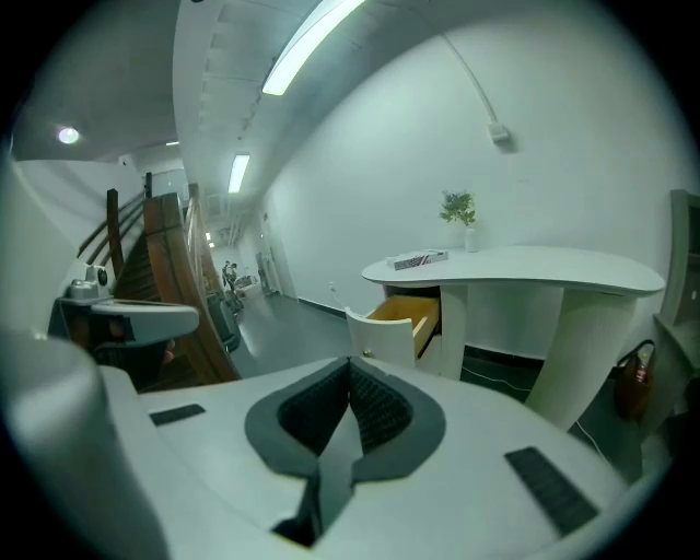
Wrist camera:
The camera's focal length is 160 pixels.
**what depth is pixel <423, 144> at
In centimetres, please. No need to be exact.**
79 centimeters

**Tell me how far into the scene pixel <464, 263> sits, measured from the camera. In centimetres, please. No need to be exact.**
55 centimeters

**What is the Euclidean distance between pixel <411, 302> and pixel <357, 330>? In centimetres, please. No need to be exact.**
32 centimeters

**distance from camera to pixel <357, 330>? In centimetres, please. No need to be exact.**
50 centimeters

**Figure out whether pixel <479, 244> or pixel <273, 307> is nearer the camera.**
Pixel <479, 244>

